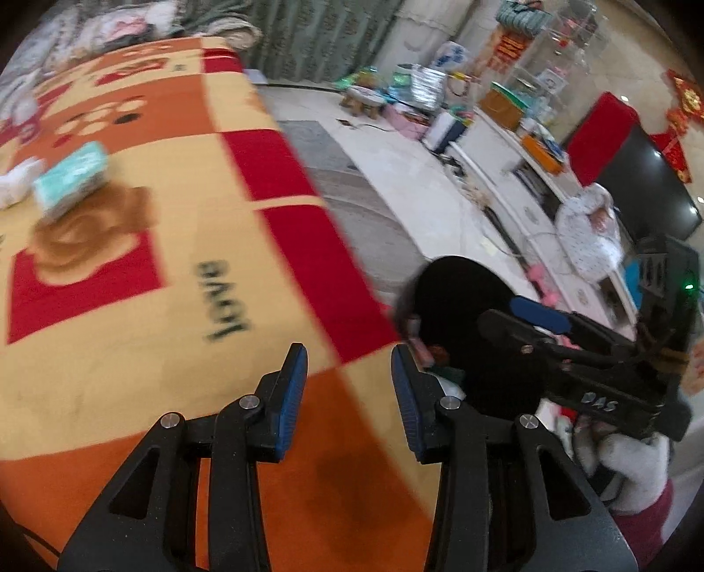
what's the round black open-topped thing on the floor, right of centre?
It looks like a bin.

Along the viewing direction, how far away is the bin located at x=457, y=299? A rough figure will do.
0.33 metres

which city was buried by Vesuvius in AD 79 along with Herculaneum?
Pompeii was buried in that eruption.

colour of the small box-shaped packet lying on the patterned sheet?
teal and white

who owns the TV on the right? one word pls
Can't tell, a photo doesn't show who owns it.

